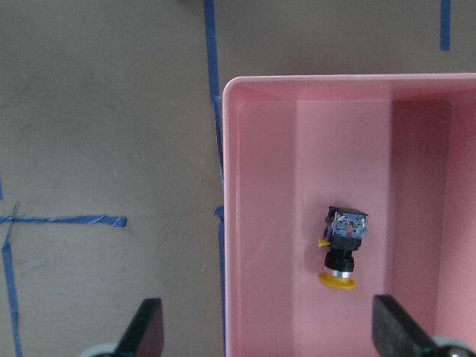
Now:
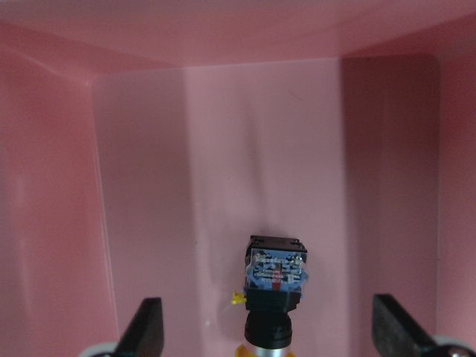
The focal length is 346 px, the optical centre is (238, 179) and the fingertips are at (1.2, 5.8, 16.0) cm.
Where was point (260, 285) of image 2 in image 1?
[339, 234]
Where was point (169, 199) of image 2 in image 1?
[280, 182]
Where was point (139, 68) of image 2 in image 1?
[270, 100]
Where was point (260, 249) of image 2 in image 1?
[341, 212]
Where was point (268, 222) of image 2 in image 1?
[340, 197]
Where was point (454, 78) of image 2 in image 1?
[460, 116]
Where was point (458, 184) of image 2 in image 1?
[458, 180]
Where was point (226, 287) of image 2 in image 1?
[311, 237]
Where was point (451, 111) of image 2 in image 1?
[457, 136]
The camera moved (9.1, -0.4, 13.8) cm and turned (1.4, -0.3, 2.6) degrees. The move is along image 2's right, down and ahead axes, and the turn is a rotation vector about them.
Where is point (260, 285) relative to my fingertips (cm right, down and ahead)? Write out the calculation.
In image 1: (339, 234)
Lens distortion: small
Corrected for the turn = (339, 234) rotated by (-1.4, 0.3, -2.6) degrees = (344, 238)
Parallax in x = 344 − 260 = 84 px
Pixels from centre = 344 − 238 = 106 px
Depth = (focal length × move right − pixels from centre × move ahead) / parallax = (346 × 9.1 − 106 × 13.8) / 84 = (3148.6 − 1462.8) / 84 = 1685.8 / 84 = 20.1 cm
Right of the camera = (x − centre x) × depth / focal length = (260 − 238) × 20.1 / 346 = 1.3 cm
Down from the camera = (y − centre y) × depth / focal length = (285 − 179) × 20.1 / 346 = 6.2 cm
Offset = (right, down, depth) − fingertips = (1.3, 6.2, 20.1) − (1.2, 5.8, 16.0) = (0.1, 0.4, 4.1) cm
If I closed now, would that point be between the fingertips? no
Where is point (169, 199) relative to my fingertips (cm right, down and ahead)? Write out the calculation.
In image 1: (280, 182)
Lens distortion: small
Corrected for the turn = (280, 182) rotated by (-1.4, 0.3, -2.6) degrees = (282, 189)
Parallax in x = 282 − 169 = 113 px
Pixels from centre = 282 − 238 = 44 px
Depth = (focal length × move right − pixels from centre × move ahead) / parallax = (346 × 9.1 − 44 × 13.8) / 113 = (3148.6 − 607.2) / 113 = 2541.4 / 113 = 22.5 cm
Right of the camera = (x − centre x) × depth / focal length = (169 − 238) × 22.5 / 346 = -4.5 cm
Down from the camera = (y − centre y) × depth / focal length = (199 − 179) × 22.5 / 346 = 1.3 cm
Offset = (right, down, depth) − fingertips = (-4.5, 1.3, 22.5) − (1.2, 5.8, 16.0) = (-5.7, -4.5, 6.5) cm
If I closed now, would that point be between the fingertips? no
